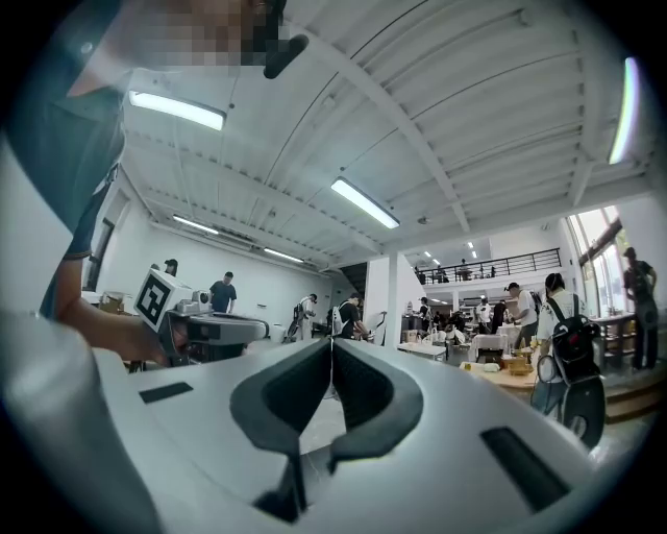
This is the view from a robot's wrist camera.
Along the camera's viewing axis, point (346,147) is 1423mm out.
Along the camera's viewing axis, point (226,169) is 1749mm out.
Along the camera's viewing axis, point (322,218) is 2696mm out.
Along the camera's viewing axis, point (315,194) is 2228mm out.
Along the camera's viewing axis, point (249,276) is 4323mm out.
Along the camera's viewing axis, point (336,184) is 1575mm out.
